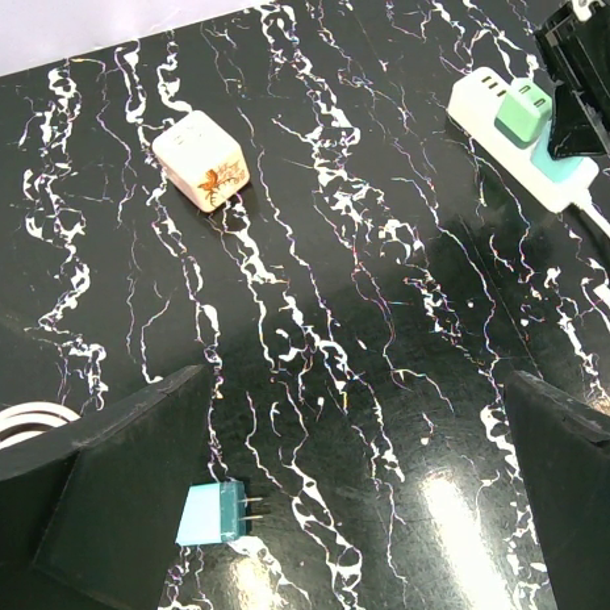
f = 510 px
**whats the distance gripper tips -> the teal cube-like block near (525, 112)
(in centimeters)**
37.7 cm

**the depth at the white power strip near (477, 92), in centimeters?**
49.1 cm

**How far apart are the jaw tips and the plug near (214, 518), in centimeters?**
26.9 cm

**Is the gripper to the left of the white power strip near (477, 92) in the image?**
yes

